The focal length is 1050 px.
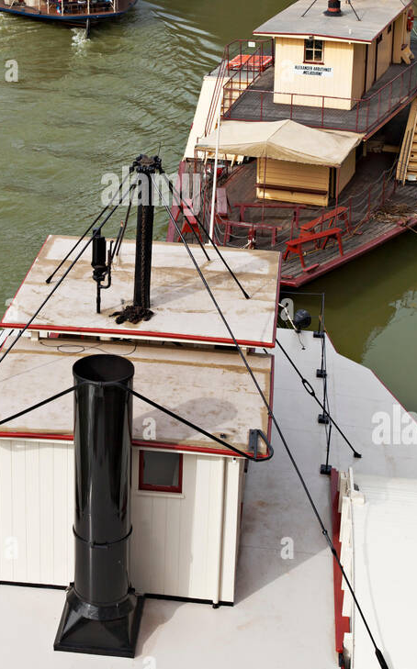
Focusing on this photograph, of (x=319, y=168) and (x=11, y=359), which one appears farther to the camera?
(x=319, y=168)

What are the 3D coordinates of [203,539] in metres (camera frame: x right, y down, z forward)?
(-0.06, 2.25, 11.87)

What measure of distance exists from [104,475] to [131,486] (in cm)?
89

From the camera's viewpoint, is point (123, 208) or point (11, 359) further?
point (123, 208)

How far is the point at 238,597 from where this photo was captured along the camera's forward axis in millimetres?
12429

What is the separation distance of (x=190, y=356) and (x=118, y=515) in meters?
2.44

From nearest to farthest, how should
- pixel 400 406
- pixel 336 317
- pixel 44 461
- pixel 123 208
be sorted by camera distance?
pixel 44 461
pixel 400 406
pixel 336 317
pixel 123 208

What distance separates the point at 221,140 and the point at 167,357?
12500mm

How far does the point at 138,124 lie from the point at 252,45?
574cm

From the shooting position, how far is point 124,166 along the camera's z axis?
31517 mm

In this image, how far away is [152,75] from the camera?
39580mm

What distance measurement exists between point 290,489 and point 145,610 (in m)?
2.98

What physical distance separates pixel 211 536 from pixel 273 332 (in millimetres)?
2515

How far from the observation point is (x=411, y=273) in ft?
86.0

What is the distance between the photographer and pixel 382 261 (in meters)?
26.3

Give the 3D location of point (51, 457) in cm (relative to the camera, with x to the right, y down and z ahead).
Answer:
(-173, 135, 1168)

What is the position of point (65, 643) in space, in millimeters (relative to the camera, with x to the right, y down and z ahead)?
(-1547, 3318, 11592)

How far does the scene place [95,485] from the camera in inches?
423

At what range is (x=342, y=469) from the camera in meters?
15.3

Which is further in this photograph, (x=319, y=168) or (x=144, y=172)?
(x=319, y=168)

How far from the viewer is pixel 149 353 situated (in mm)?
12669

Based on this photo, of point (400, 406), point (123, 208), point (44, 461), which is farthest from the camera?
point (123, 208)

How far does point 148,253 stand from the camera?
12.5m
